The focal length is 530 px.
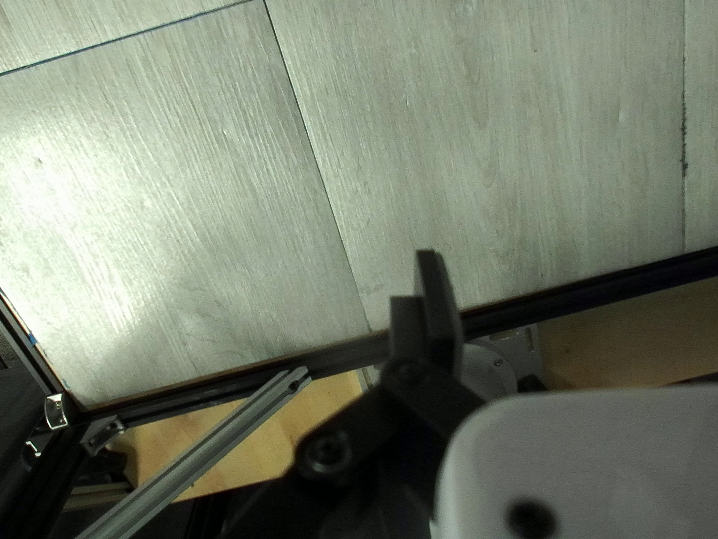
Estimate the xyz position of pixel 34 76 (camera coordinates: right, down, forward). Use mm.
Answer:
(-242, -144, 409)

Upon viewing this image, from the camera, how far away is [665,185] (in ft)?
1.526

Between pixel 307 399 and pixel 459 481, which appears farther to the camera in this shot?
pixel 307 399

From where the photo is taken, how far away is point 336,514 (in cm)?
9.4

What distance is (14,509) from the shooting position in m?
0.455

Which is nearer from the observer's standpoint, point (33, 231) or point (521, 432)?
point (521, 432)

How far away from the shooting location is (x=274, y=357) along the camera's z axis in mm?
534

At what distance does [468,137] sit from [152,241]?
0.283 meters

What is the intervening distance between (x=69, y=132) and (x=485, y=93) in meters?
0.329

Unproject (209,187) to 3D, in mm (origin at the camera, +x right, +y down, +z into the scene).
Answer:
(-124, -68, 453)

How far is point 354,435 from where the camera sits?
0.332 feet

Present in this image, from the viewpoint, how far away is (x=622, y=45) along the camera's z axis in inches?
16.16

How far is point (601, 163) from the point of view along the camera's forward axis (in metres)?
0.453

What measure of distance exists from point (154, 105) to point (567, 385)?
1.567ft

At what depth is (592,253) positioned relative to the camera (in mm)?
493

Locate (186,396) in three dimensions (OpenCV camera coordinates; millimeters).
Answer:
(-168, 124, 534)

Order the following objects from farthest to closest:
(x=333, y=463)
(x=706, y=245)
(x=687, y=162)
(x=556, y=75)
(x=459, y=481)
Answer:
(x=706, y=245) → (x=687, y=162) → (x=556, y=75) → (x=333, y=463) → (x=459, y=481)

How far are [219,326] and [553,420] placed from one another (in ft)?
1.528

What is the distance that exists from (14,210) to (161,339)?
0.537ft

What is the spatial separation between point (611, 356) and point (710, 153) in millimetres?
218

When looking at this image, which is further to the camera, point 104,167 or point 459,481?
point 104,167

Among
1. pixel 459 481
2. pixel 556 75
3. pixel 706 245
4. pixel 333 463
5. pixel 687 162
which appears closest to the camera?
pixel 459 481

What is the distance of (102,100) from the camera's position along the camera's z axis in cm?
41.9
